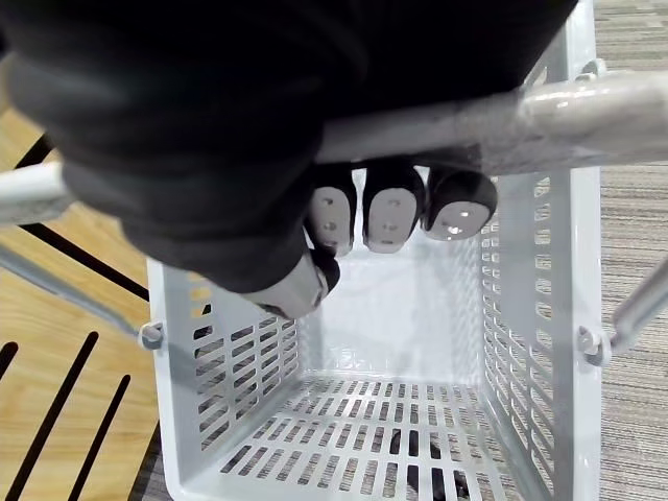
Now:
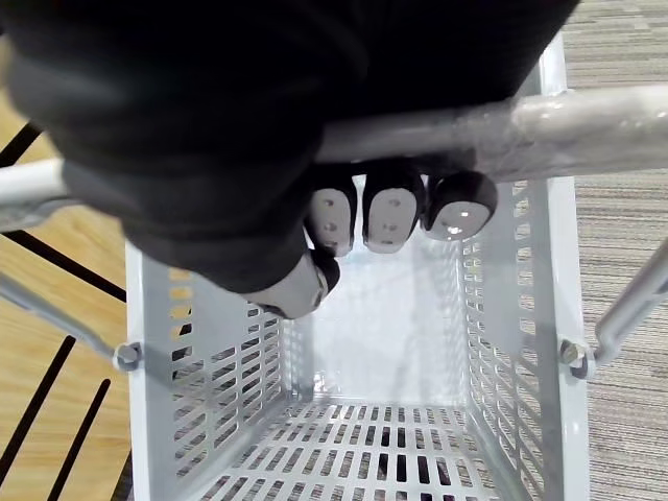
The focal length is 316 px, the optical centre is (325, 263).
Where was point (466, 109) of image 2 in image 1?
on the gripper
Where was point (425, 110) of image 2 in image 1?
on the gripper
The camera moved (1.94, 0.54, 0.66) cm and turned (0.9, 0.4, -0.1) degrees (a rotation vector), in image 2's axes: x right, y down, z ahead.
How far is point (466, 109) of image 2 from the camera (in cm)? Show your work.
Match in image 1: it moves with the camera, so can't triangulate
Depth by eye ≈ 6.6 cm
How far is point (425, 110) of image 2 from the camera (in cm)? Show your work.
Match in image 1: it moves with the camera, so can't triangulate
Depth by eye ≈ 6.7 cm
